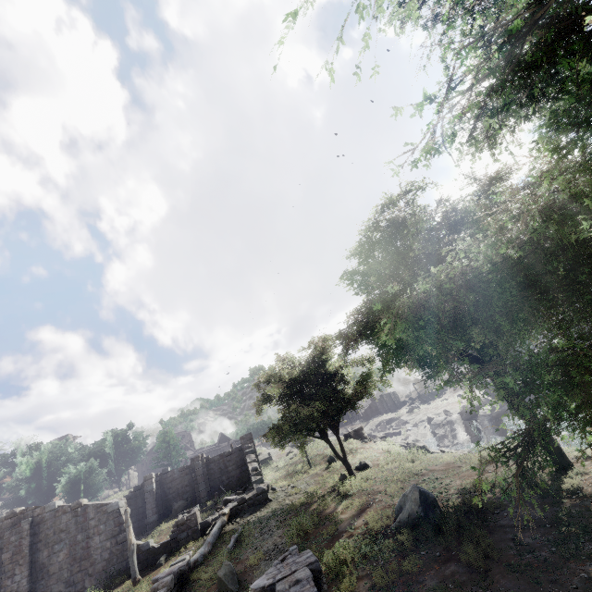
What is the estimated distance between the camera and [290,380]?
2034 centimetres

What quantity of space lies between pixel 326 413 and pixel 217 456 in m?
16.0

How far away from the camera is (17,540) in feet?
58.0

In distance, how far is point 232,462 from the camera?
2936cm

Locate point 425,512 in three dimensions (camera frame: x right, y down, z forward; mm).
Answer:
(4363, 7334, 10008)

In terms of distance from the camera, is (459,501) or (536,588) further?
(459,501)

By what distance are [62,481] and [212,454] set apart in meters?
30.2

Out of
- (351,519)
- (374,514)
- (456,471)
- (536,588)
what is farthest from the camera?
(456,471)

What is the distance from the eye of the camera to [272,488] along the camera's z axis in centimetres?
2177

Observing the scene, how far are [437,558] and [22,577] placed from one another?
2306 centimetres

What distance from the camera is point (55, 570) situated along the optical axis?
17.5 metres

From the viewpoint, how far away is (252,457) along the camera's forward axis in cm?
2541

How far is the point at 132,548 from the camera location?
16.3 m

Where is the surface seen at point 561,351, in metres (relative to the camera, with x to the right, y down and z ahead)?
(2.90, 0.61, 3.22)

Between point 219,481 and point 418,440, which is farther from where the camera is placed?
point 418,440

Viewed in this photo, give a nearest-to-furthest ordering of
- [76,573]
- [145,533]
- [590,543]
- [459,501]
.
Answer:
[590,543], [459,501], [76,573], [145,533]

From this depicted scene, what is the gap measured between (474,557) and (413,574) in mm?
1846

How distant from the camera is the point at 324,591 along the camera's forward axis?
22.0 ft

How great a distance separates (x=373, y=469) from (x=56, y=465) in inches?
2276

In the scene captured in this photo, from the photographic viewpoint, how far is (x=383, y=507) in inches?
505

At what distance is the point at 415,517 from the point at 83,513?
2079 centimetres

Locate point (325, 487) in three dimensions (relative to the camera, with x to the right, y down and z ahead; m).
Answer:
(1.92, 12.61, 19.55)

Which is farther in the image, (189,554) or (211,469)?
(211,469)
